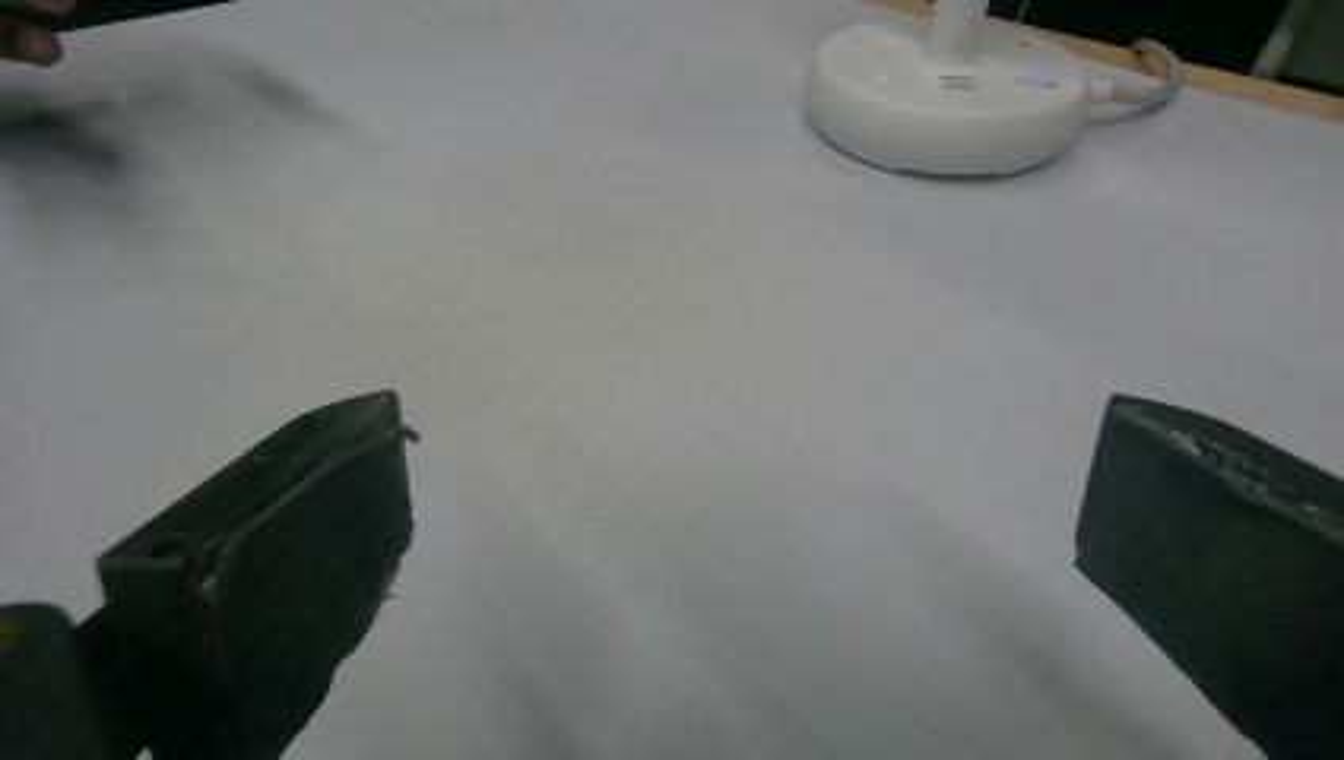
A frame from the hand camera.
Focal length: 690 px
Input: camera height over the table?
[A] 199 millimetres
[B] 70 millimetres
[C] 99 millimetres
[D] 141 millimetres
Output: D
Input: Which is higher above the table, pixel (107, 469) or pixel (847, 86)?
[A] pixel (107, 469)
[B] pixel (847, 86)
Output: B
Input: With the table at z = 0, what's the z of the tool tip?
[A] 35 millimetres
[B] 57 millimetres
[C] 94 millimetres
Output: B
